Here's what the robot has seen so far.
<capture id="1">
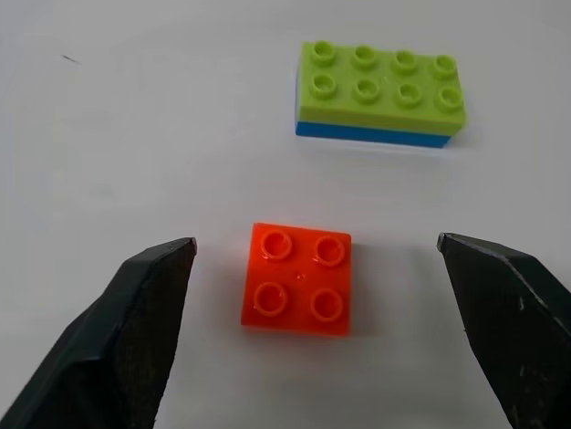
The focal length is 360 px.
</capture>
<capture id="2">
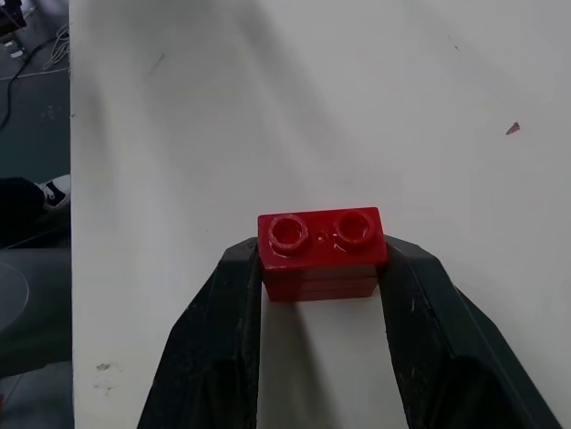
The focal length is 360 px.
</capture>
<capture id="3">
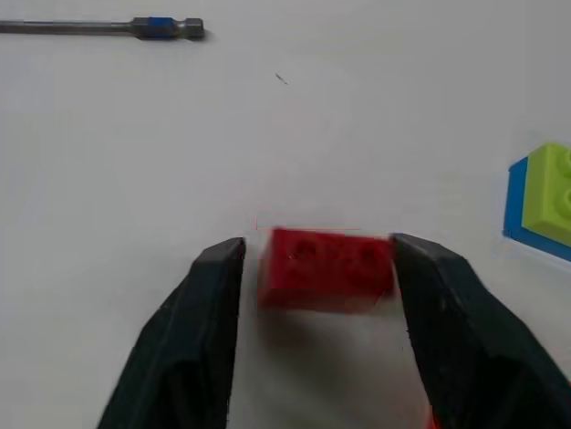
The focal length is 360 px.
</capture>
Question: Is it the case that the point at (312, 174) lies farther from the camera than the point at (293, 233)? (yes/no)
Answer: yes

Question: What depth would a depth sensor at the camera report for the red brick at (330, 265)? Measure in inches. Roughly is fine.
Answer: Somewhere near 4 inches.

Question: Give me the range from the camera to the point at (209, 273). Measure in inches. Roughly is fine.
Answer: I'd estimate 3 inches.

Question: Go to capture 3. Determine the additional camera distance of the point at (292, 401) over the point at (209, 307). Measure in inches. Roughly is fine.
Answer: About 1 inch.

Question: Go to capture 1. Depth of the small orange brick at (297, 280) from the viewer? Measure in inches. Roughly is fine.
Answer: That's 4 inches.

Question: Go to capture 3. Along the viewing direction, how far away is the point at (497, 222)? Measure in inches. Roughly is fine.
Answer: Looks like 5 inches.

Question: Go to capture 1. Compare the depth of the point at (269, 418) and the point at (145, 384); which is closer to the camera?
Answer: The point at (145, 384) is closer.

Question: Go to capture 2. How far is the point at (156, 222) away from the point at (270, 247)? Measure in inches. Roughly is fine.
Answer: 3 inches

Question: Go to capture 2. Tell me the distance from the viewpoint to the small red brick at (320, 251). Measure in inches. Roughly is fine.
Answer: 3 inches.

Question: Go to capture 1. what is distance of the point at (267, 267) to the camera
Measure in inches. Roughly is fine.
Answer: It's about 4 inches away.

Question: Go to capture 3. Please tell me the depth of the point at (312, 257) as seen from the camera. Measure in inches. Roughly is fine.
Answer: The point at (312, 257) sits about 4 inches away.

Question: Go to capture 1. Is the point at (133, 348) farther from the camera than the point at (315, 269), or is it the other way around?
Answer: The point at (315, 269) is farther.

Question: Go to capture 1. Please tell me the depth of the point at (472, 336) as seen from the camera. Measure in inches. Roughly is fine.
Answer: 3 inches.

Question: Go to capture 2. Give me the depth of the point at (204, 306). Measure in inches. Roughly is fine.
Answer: Estimated at 3 inches.

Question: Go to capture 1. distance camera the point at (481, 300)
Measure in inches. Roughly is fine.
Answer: Looks like 3 inches.

